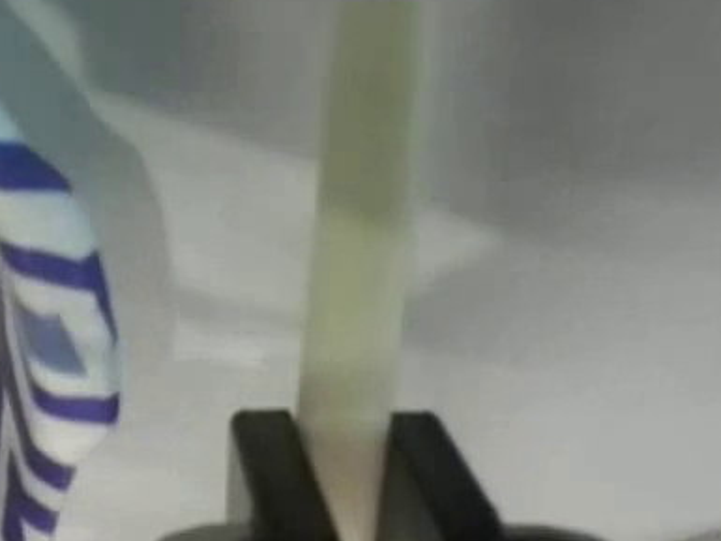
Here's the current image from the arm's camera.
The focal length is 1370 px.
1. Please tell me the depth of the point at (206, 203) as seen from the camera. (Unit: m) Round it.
Roughly 0.18 meters.
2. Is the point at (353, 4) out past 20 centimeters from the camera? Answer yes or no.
no
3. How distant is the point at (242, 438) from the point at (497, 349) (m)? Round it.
~0.05 meters
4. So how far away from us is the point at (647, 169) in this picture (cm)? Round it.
18 centimeters.
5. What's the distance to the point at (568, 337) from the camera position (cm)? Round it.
The camera is 19 centimeters from the point at (568, 337).
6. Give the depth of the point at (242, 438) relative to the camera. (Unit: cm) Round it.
Depth: 16 centimeters.
